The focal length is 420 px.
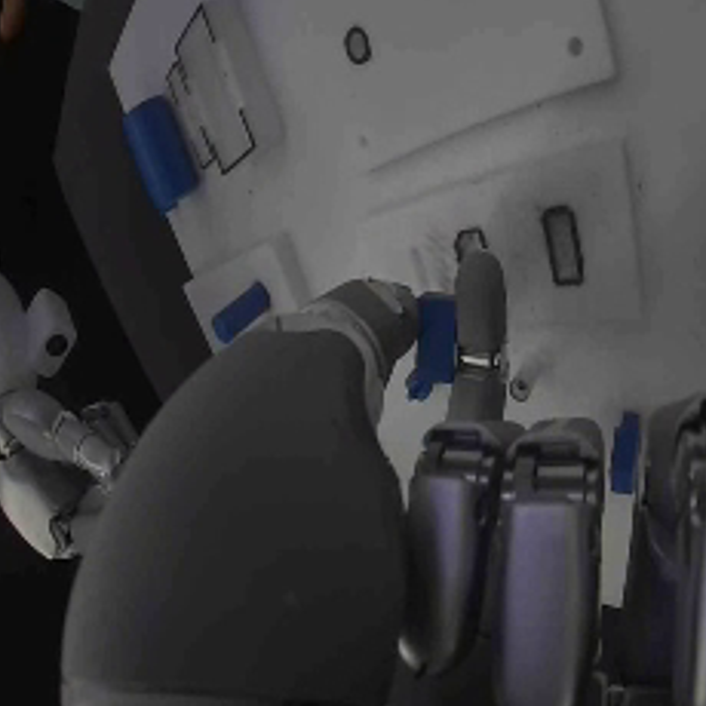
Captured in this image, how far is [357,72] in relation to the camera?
0.510 ft

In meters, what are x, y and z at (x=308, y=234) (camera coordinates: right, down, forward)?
(-0.025, -0.053, 0.230)

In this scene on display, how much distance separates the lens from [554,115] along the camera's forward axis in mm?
123

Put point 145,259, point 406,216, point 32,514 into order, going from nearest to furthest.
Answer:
point 406,216
point 32,514
point 145,259

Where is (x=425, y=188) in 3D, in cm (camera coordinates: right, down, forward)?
(3.0, -5.6, 17.0)

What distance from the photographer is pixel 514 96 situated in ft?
0.401

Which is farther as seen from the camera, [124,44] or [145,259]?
[145,259]

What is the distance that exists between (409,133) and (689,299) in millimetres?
115

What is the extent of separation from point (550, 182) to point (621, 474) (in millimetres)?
91

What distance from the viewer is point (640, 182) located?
11.3 cm

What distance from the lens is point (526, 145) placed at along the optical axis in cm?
13.5

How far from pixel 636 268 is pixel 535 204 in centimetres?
4.0

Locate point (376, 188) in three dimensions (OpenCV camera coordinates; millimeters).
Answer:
(10, -60, 187)

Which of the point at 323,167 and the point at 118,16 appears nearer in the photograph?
the point at 323,167

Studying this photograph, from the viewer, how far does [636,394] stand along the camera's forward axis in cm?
14.5

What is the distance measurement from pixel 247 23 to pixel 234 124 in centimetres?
4.4

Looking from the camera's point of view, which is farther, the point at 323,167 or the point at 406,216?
the point at 323,167

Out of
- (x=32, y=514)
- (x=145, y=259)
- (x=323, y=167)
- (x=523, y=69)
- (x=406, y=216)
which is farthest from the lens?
(x=145, y=259)

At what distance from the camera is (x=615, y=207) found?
0.380 feet

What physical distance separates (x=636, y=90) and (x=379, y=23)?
9.3 cm

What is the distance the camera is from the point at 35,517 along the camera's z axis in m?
0.239

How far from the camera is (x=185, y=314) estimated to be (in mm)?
416

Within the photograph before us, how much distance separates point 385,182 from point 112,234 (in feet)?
1.429
